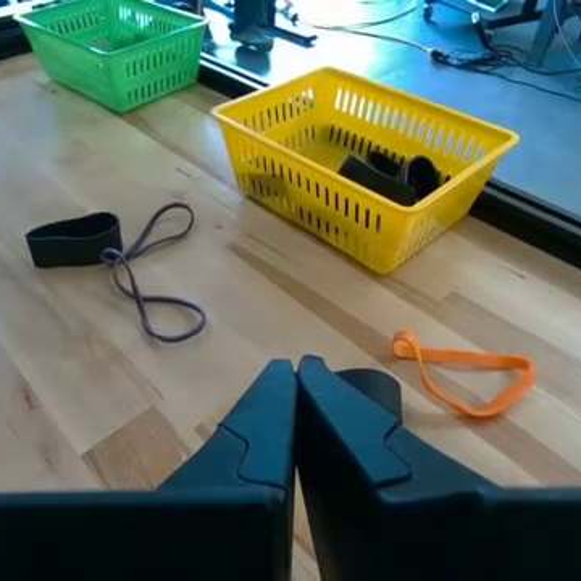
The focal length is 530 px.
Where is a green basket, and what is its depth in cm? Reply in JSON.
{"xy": [118, 55], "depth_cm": 41.2}
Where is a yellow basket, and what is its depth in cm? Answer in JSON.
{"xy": [326, 115], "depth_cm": 39.0}
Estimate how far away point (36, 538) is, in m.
0.035
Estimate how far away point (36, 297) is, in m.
0.291
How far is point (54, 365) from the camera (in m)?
0.256
